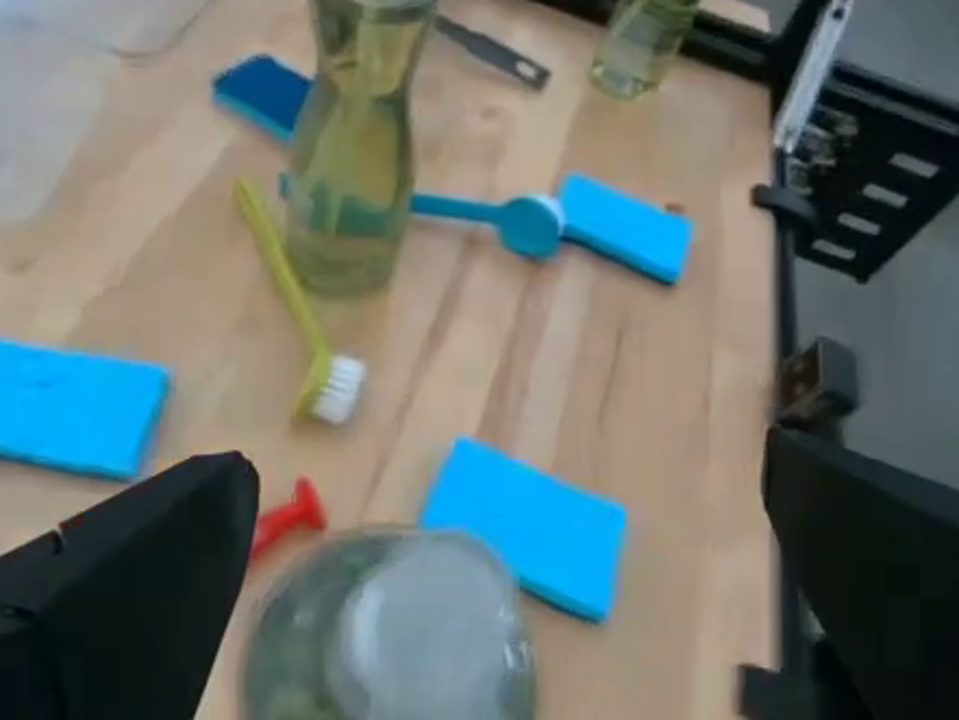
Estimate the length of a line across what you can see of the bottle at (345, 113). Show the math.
True size ≈ 5.9 cm
Edge pixels: (302, 109), (410, 120)
Apparent size = √((410 − 302)² + (120 − 109)²) = 109 px
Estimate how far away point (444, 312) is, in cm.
46.0
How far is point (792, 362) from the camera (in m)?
0.46
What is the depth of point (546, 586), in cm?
34.6
